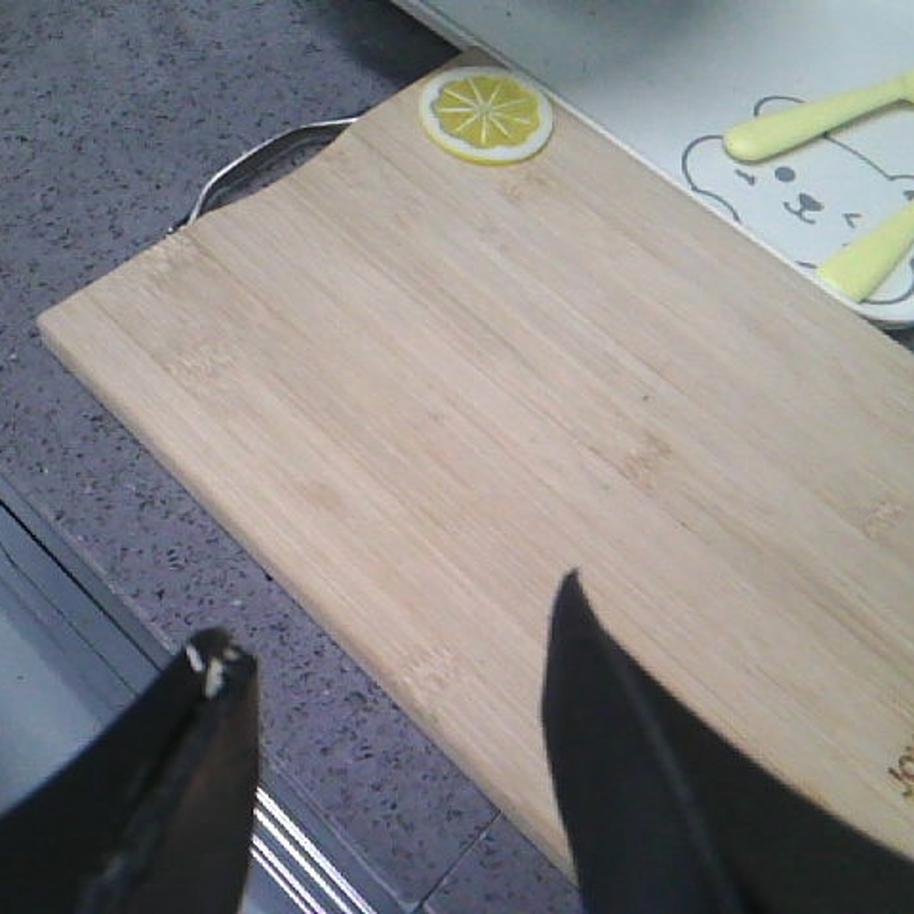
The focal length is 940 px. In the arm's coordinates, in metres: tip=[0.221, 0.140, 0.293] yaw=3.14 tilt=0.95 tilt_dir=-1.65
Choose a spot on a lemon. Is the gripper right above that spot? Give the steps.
Lemon: pixel (486, 115)
Spot straight below the gripper: (335, 890)
Error right in the picture ≈ 0.060 m
Error up in the picture ≈ 0.301 m
Picture right, in the arm's axes = (cos(yaw), sin(yaw)) = (cos(3.14), sin(3.14)) = (-1.000, 0.002)
Picture up, in the arm's axes = (-sin(yaw), cos(yaw)) = (-0.002, -1.000)
Move = error right · picture right + error up · picture up = 0.060 · (-1.000, 0.002) + 0.301 · (-0.002, -1.000) = (-0.061, -0.301) m
Target = tip + move = (0.221, 0.140) + (-0.061, -0.301) = (0.160, -0.161) m
Length of the move = √((-0.061)² + (-0.301)²) = 0.307 m
Lined up (within 0.02 m)? 0.307 ≥ 0.02, so no
